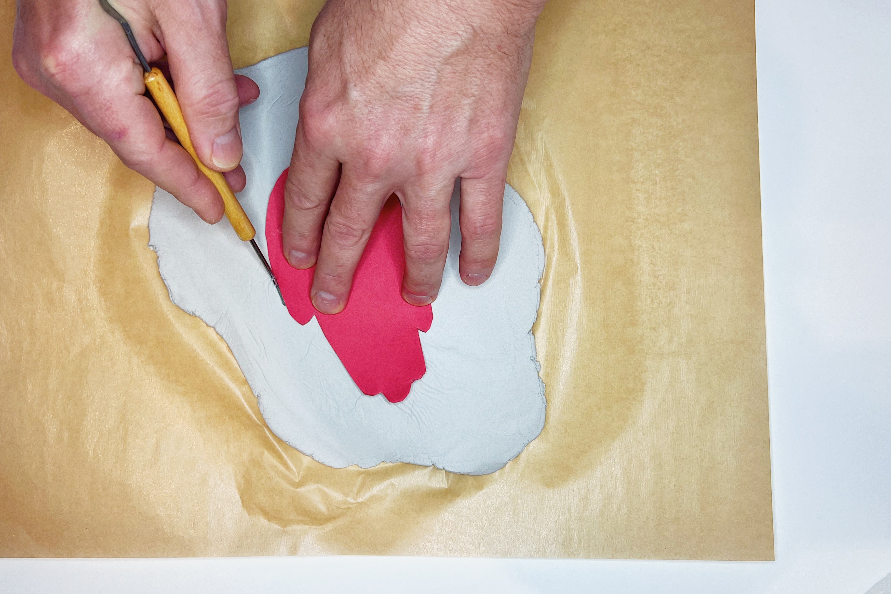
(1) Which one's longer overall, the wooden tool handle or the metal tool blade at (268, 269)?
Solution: The wooden tool handle.
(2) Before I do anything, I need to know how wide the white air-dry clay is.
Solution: ~0.158 metres.
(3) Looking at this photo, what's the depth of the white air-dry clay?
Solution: ~0.328 metres.
